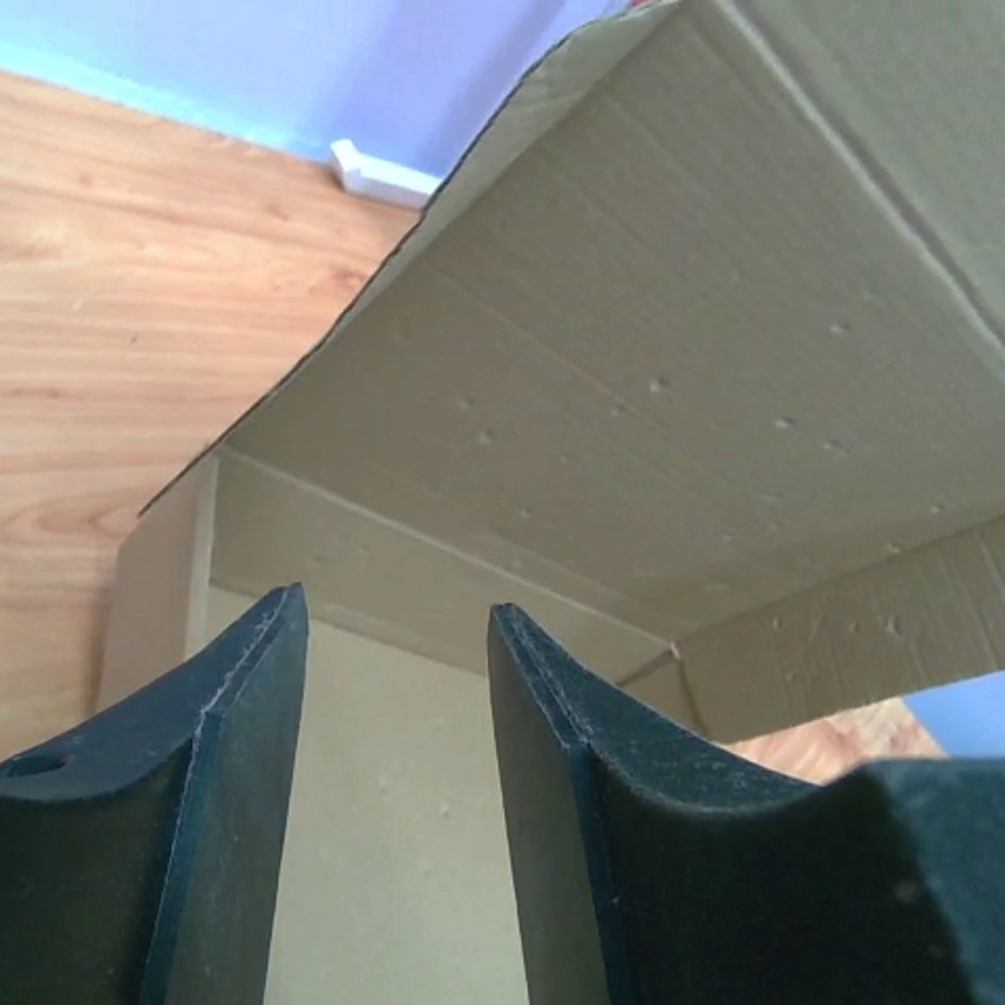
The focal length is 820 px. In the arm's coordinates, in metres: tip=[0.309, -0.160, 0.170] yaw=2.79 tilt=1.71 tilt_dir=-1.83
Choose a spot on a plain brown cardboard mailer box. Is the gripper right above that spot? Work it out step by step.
Plain brown cardboard mailer box: at (689, 386)
Spot straight below the gripper: (97, 918)
Error right in the image ≈ 0.081 m
Error up in the image ≈ 0.110 m
Image right, in the arm's axes = (cos(yaw), sin(yaw)) = (cos(2.79), sin(2.79)) = (-0.939, 0.344)
Image up, in the arm's axes = (-sin(yaw), cos(yaw)) = (-0.344, -0.939)
Move = error right × image right + error up × image up = 0.081 × (-0.939, 0.344) + 0.110 × (-0.344, -0.939) = (-0.114, -0.075) m
Goal = tip + move = (0.309, -0.160) + (-0.114, -0.075) = (0.195, -0.235) m
Length of the move = √((-0.114)² + (-0.075)²) = 0.136 m
Lined up (within 0.02 m)? 0.136 ≥ 0.02, so no
